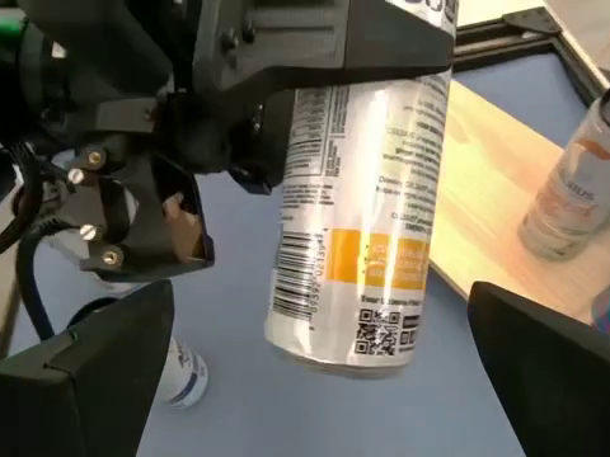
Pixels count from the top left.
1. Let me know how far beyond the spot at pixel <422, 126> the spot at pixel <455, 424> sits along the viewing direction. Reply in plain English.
Roughly 21.9 centimetres farther from the camera.
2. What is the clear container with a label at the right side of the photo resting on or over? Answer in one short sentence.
It is on the light wooden board.
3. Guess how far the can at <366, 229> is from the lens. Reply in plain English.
I'd say 13.6 centimetres.
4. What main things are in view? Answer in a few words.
Black robot gripper, cans, wooden board, blue-grey surface
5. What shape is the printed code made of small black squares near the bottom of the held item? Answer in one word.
Square
